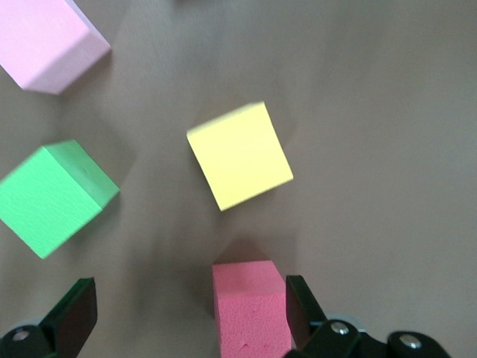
Determine which of the yellow block at (237, 150) and the pink block at (22, 17) is closer to the gripper's fingertips and name it.
Answer:
the yellow block
Would 4.2 inches of travel straight ahead put the fingertips further forward than the green block at (57, 190)?
Answer:
yes
Give the sideways direction in the photo in which the green block at (57, 190) must be moved to align with the gripper.
Answer:
right
To reach the pink block at (22, 17) in this image, which way should the green block at (57, 190) go vertically?
Answer:
up
